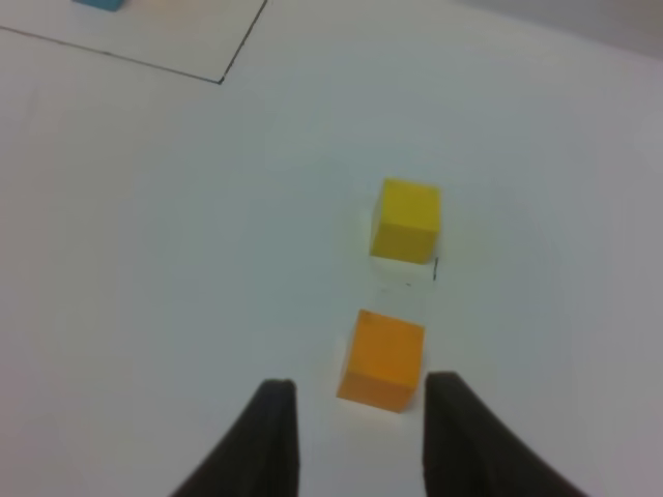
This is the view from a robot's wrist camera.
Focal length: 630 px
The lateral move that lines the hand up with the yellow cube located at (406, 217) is 5.5 cm to the right.
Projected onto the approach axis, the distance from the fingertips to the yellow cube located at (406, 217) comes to 29.3 cm.
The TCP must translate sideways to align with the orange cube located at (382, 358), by 3.1 cm to the right.
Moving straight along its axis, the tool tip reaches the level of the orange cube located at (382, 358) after 20.3 cm.
